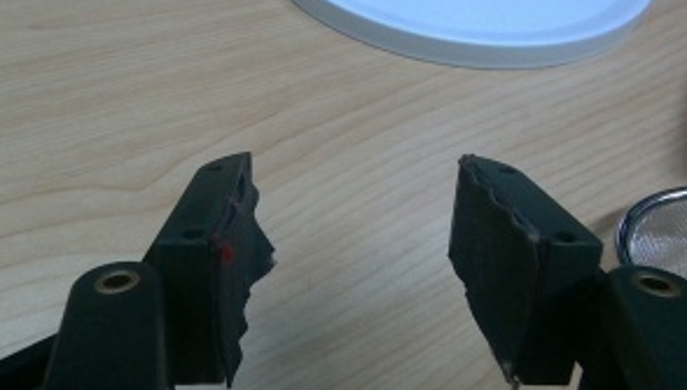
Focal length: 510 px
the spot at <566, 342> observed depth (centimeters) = 7.9
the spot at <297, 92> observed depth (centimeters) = 20.5
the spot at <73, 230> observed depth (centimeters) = 15.6
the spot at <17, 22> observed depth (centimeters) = 21.5
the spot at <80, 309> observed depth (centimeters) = 6.2
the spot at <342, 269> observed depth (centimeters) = 15.8
